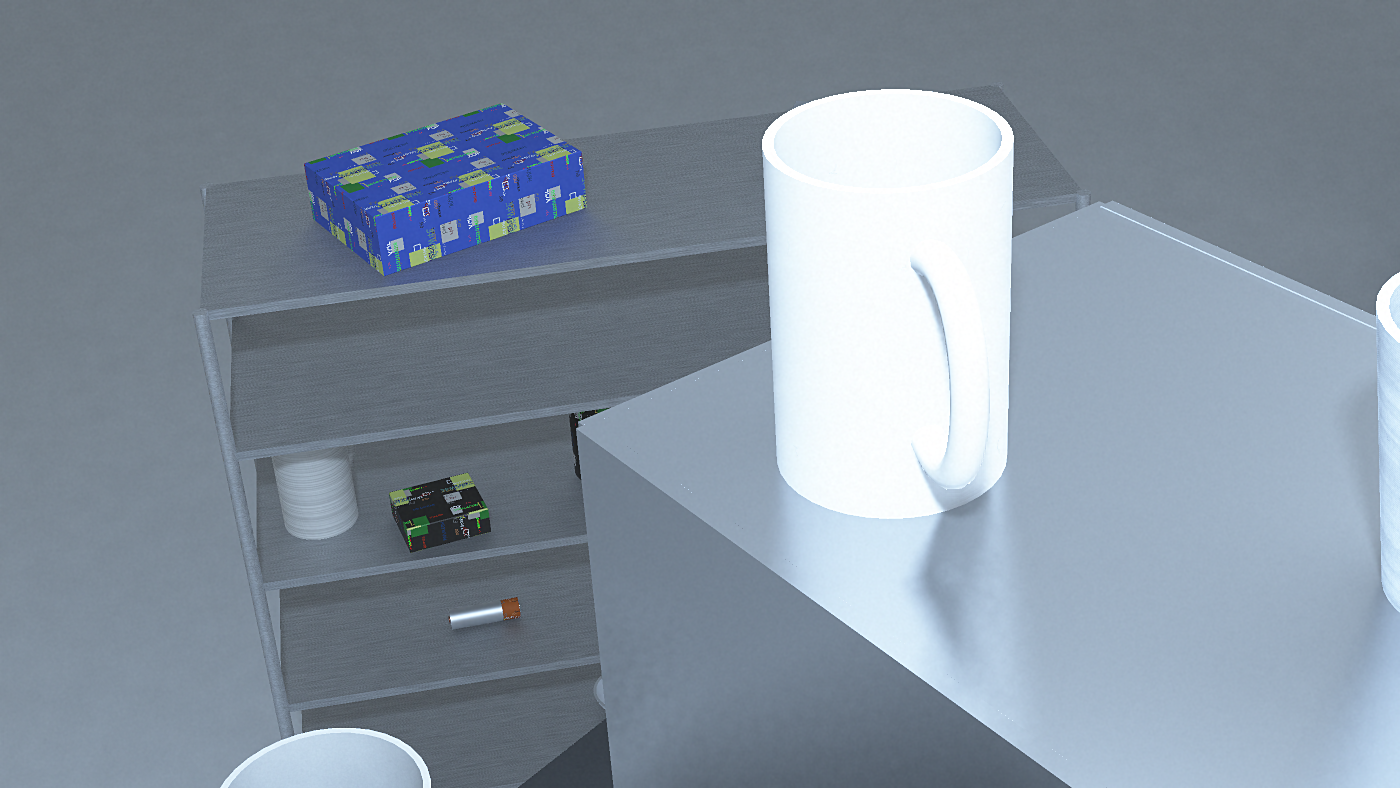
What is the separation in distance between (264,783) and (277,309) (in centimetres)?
100.8

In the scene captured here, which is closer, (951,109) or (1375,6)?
(951,109)

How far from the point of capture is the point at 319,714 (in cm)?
222.8

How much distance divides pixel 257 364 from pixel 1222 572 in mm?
1556

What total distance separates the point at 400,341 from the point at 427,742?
0.441 m

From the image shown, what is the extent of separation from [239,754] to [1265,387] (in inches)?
77.29

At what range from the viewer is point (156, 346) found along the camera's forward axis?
128.52 inches

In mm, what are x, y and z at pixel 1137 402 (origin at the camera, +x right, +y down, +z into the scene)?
(131, 3, 628)

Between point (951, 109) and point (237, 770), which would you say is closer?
point (951, 109)

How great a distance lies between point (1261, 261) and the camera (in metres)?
3.292

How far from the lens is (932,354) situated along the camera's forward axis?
21.94 inches

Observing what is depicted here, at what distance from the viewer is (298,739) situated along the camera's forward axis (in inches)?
33.28

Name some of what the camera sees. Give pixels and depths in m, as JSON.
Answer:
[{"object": "mug", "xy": [885, 298], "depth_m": 0.547}]

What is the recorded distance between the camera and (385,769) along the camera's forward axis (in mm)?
848

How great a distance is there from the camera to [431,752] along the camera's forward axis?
85.23 inches

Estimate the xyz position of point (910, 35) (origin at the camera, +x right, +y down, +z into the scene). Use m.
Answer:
(0.420, -0.716, 4.187)

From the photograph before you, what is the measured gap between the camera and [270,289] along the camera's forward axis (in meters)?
1.821

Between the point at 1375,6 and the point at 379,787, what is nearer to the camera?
the point at 379,787
